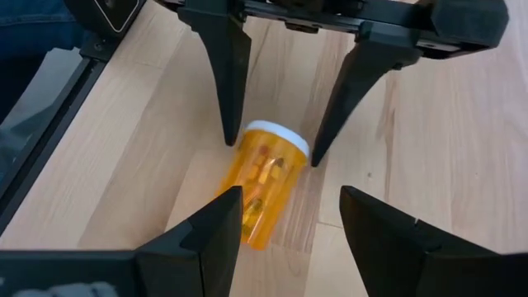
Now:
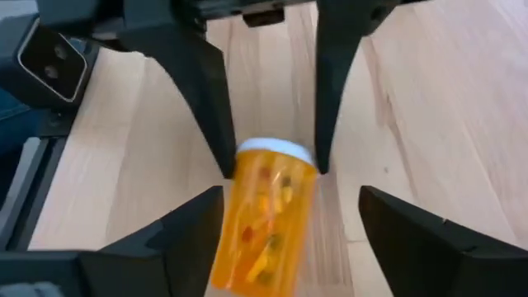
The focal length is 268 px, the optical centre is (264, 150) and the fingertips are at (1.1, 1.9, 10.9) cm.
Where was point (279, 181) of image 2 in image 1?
[273, 160]
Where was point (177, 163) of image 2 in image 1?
[195, 120]
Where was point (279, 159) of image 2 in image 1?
[279, 143]
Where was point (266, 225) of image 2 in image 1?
[255, 190]
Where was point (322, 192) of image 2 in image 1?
[309, 180]
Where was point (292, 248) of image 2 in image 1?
[272, 214]
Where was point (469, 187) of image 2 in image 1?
[432, 209]
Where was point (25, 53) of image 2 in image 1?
out of view
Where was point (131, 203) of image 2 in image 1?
[147, 140]
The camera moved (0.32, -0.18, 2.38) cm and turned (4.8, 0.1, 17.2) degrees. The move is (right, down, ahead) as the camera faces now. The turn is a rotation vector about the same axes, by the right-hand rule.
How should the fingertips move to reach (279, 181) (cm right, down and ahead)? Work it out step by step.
In image 1: (273, 160)
Lens distortion: small
With the camera's turn undone = (273, 160) rotated by (-4.8, -0.1, -17.2) degrees = (279, 179)
Shift in y = 179 - 181 = -2 px, too small to triangulate
Depth ≈ 12.0 cm
Right of the camera = (x - centre x) * depth / focal length = (279 - 264) * 12.0 / 268 = 0.7 cm
Down from the camera = (y - centre y) * depth / focal length = (181 - 150) * 12.0 / 268 = 1.4 cm
From the fingertips = (right, down, depth) - fingertips = (0.7, 1.4, 12.0) - (1.1, 1.9, 10.9) = (-0.4, -0.5, 1.1) cm
Would closing now pinch that exact spot? maybe
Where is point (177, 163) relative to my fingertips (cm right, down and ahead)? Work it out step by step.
In image 1: (195, 120)
Lens distortion: small
With the camera's turn undone = (195, 120) rotated by (-4.8, -0.1, -17.2) degrees = (192, 164)
Shift in x = 192 - 177 = 15 px
Pixels from centre = 192 - 264 = -72 px
Depth = (focal length * move right - pixels from centre * move ahead) / shift = (268 * 0.32 - (-72) * 2.38) / 15 = (85.76 - (-171.36)) / 15 = 257.12 / 15 = 17.1 cm
Right of the camera = (x - centre x) * depth / focal length = (177 - 264) * 17.1 / 268 = -5.6 cm
Down from the camera = (y - centre y) * depth / focal length = (163 - 150) * 17.1 / 268 = 0.8 cm
From the fingertips = (right, down, depth) - fingertips = (-5.6, 0.8, 17.1) - (1.1, 1.9, 10.9) = (-6.7, -1.1, 6.2) cm
Would closing now pinch that exact spot? no
